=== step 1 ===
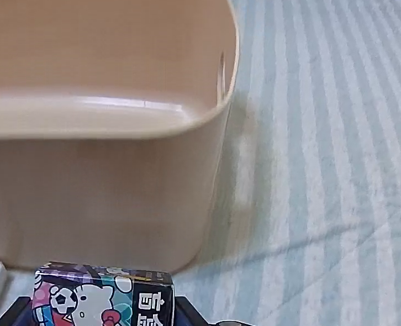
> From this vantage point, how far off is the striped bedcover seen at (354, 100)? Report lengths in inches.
around 14.1 inches
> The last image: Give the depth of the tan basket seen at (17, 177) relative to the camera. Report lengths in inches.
around 6.2 inches
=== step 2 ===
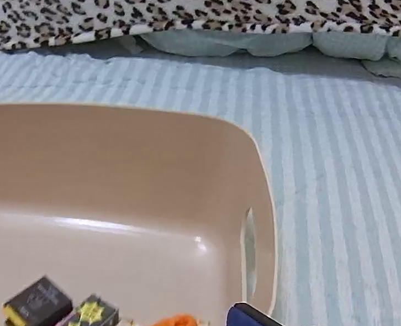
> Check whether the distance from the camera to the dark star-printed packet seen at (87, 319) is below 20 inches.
yes
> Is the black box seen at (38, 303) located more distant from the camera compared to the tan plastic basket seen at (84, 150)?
no
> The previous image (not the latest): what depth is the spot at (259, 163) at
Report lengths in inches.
around 11.6 inches
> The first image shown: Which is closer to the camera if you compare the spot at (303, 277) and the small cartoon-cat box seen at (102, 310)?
the small cartoon-cat box seen at (102, 310)
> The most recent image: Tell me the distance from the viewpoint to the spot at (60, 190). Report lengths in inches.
around 13.6 inches
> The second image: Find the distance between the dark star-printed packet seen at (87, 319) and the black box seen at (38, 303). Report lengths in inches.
around 1.4 inches
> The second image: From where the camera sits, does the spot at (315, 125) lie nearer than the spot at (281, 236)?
no
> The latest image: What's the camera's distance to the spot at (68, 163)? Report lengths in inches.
around 13.1 inches
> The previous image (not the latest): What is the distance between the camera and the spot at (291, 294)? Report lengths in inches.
around 8.5 inches
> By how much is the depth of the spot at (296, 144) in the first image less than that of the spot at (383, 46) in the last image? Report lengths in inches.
13.9 inches
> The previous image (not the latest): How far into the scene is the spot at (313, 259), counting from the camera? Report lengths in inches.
around 9.2 inches
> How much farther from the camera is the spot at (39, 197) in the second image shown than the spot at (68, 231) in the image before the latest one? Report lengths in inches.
6.4 inches
